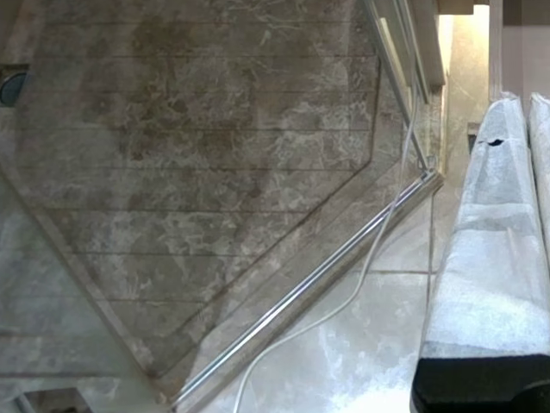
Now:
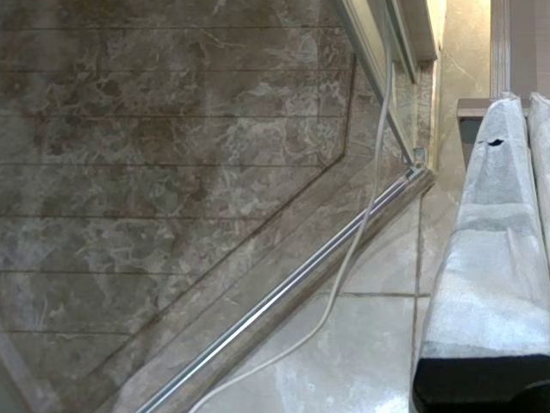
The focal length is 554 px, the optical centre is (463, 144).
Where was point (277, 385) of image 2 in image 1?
[320, 342]
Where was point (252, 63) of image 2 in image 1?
[293, 86]
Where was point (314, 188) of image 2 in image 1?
[347, 187]
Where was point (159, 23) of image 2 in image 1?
[216, 52]
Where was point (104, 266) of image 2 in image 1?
[181, 250]
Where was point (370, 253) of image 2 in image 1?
[391, 240]
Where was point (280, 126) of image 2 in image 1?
[319, 137]
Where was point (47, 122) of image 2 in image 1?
[129, 134]
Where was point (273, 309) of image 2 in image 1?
[317, 282]
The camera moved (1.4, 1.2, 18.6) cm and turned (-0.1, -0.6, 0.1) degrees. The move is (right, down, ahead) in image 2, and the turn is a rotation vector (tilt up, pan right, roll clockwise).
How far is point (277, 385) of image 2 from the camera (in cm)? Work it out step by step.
Match in image 1: (320, 342)
Lens distortion: small
Corrected for the turn = (320, 342) rotated by (0.1, 0.6, -0.1) degrees = (327, 341)
Disparity in x = 327 − 277 = 50 px
Pixels from centre = 327 − 463 = -136 px
Depth = (focal length × move right − pixels from centre × move ahead) ÷ disparity = (554 × 1.4 − (-136) × 18.6) ÷ 50 = (775.6 − (-2529.6)) ÷ 50 = 3305.2 ÷ 50 = 66.1 cm
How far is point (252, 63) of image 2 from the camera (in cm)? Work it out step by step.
Match in image 1: (293, 86)
Lens distortion: small
Corrected for the turn = (293, 86) rotated by (0.1, 0.6, -0.1) degrees = (299, 85)
Disparity in x = 299 − 252 = 47 px
Pixels from centre = 299 − 463 = -164 px
Depth = (focal length × move right − pixels from centre × move ahead) ÷ disparity = (554 × 1.4 − (-164) × 18.6) ÷ 47 = (775.6 − (-3050.4)) ÷ 47 = 3826 ÷ 47 = 81.4 cm
